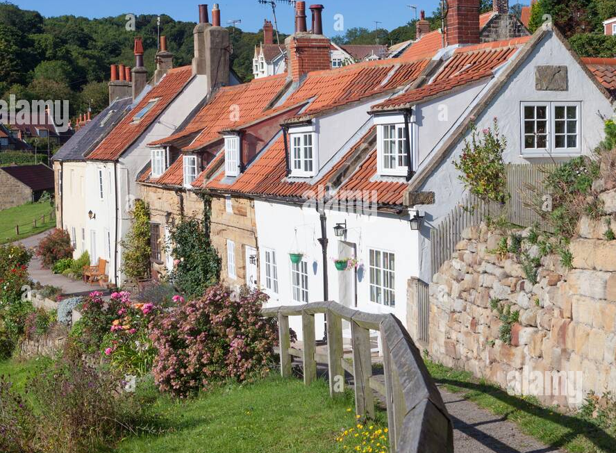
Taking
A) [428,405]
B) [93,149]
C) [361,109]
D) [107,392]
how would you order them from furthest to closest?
1. [93,149]
2. [361,109]
3. [107,392]
4. [428,405]

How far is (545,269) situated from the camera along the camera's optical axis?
10781 millimetres

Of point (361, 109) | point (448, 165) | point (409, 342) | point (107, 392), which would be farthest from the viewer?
point (361, 109)

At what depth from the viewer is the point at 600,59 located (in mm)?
19530

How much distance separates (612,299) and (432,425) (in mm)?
6020

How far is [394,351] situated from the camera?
5.35 metres

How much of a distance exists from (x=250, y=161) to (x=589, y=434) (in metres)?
15.9

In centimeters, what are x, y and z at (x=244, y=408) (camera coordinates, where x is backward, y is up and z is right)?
(-996, -218, -77)

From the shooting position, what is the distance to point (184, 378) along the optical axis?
1181cm

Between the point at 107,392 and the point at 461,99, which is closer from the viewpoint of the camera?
the point at 107,392

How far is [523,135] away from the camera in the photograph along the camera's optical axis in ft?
53.9

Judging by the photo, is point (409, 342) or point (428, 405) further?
point (409, 342)

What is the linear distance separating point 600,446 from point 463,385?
11.9ft

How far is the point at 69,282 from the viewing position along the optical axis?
34.7 metres

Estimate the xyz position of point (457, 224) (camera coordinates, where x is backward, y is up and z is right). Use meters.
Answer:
(-15.30, 0.05, 2.78)

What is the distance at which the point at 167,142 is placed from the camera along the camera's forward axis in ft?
94.8

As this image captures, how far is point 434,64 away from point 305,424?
11.9m

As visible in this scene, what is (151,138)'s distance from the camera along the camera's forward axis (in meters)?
32.0

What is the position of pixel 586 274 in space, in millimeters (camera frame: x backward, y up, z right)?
(-9494, -560, 3233)

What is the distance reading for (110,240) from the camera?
33668 mm

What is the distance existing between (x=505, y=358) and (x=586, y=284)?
2.46 m

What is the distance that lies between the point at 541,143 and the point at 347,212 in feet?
13.7
